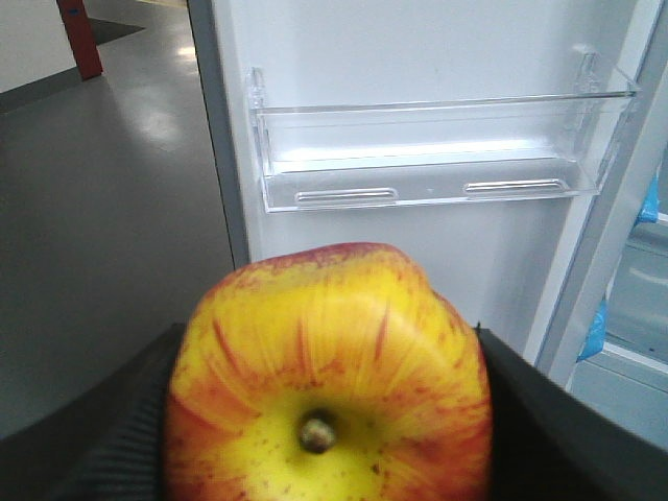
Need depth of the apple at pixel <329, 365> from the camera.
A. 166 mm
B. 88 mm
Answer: B. 88 mm
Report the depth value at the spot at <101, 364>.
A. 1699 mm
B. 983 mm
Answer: A. 1699 mm
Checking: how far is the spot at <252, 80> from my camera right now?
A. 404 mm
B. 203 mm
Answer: A. 404 mm
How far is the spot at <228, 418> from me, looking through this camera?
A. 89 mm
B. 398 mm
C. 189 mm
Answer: A. 89 mm
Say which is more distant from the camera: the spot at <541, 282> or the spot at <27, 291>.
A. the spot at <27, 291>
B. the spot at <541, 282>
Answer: A. the spot at <27, 291>
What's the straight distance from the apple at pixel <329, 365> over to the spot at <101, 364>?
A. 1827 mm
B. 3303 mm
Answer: A. 1827 mm
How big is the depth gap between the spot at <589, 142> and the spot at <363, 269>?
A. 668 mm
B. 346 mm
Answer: B. 346 mm
